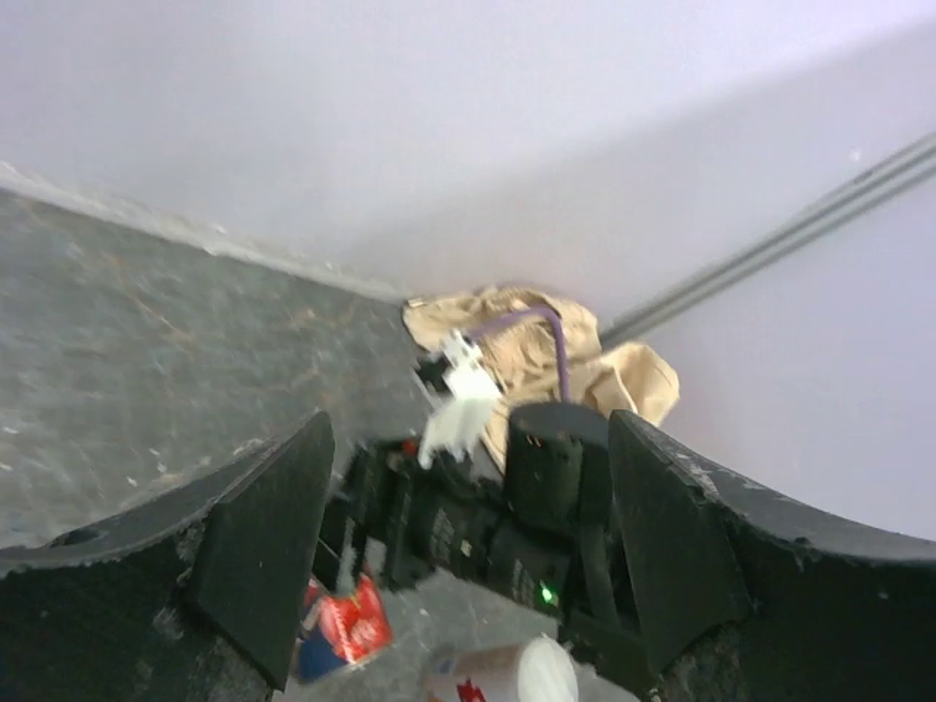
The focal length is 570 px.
To avoid crossing, the arm entering from the image's left edge should take which object, the dark can at <345, 629> or the tall can at <531, 672>? -> the dark can
Shifting the gripper to the camera's right: is that moving closer to the tall can at <531, 672>? -> yes
